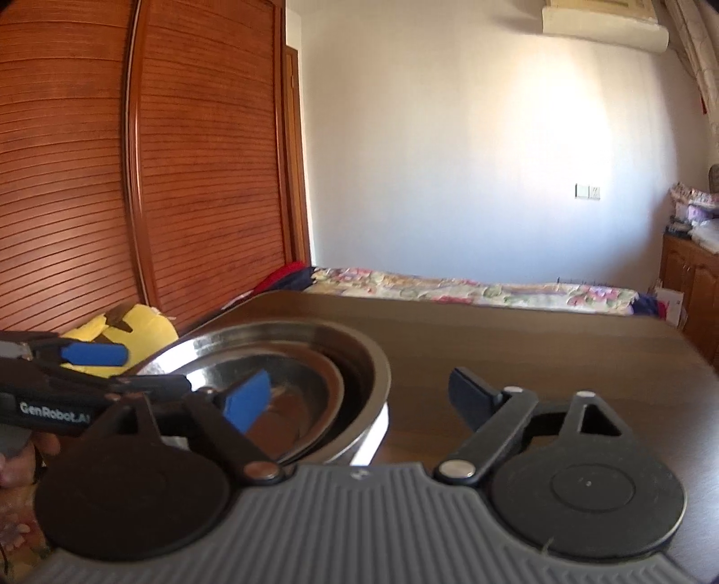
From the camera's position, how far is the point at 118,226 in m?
0.717

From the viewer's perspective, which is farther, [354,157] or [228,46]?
[354,157]

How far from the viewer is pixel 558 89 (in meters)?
1.450

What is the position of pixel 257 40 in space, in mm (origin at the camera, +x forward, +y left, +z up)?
(1010, 437, 1042)

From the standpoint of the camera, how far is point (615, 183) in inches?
58.28

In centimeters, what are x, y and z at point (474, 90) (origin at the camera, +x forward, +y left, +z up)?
(168.3, -67.8, 126.0)

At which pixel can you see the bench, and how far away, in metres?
(561, 350), 0.317 metres

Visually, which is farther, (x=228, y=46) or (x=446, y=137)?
(x=446, y=137)

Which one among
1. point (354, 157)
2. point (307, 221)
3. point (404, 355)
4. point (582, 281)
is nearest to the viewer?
point (404, 355)

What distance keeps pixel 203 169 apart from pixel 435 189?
4.776 feet

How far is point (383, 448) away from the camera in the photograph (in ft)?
0.717

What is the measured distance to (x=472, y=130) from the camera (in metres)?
1.778

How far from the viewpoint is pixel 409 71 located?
179.4 centimetres

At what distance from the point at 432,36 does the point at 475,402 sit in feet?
7.703

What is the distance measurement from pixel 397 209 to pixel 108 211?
68.88 inches

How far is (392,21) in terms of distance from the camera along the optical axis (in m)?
1.694

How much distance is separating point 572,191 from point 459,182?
0.723 meters

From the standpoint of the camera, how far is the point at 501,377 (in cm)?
28.9
